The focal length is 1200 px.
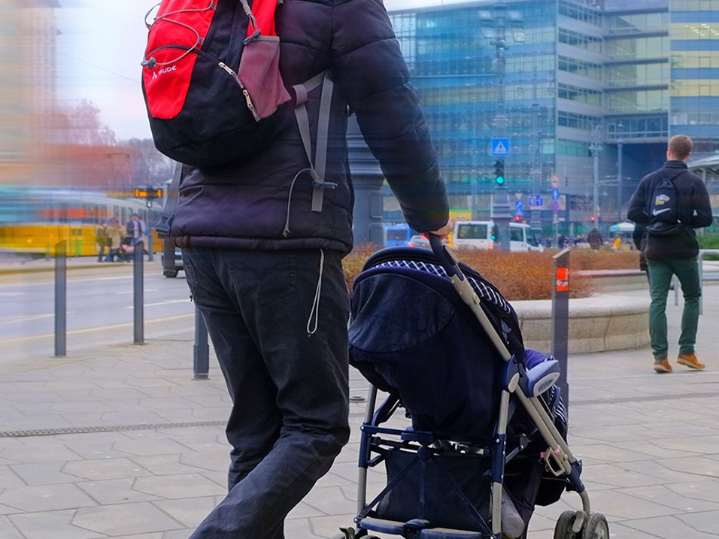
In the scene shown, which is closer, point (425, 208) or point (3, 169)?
point (3, 169)

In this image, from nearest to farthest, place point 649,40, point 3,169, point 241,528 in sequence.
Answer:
1. point 3,169
2. point 649,40
3. point 241,528

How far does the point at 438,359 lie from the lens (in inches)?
135

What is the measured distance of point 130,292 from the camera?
16.1 metres

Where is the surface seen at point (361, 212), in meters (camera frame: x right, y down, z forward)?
(0.02, -0.47, 9.80)

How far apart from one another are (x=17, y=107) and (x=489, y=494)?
257 centimetres

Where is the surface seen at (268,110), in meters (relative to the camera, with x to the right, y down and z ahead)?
(-0.20, -0.36, 2.71)

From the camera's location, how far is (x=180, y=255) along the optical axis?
334cm

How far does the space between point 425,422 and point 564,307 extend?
2.39 meters

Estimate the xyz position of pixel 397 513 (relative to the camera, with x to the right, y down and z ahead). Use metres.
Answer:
(0.12, 0.74, 3.65)

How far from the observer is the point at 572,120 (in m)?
2.47

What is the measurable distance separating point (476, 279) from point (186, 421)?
3.85m

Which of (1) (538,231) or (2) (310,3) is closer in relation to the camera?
(2) (310,3)

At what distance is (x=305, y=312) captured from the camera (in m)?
2.82

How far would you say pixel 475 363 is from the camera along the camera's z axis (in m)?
3.49

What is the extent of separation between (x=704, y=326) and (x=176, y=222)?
12.1 meters

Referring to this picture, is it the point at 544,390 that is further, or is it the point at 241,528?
the point at 544,390

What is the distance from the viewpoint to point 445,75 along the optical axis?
116 inches

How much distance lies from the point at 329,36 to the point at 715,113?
147 cm

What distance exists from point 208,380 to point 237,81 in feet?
21.3

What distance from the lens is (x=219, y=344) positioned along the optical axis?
3028mm

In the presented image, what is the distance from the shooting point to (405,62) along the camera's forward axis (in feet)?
9.60

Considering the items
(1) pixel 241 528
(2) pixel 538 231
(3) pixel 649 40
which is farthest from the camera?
(2) pixel 538 231
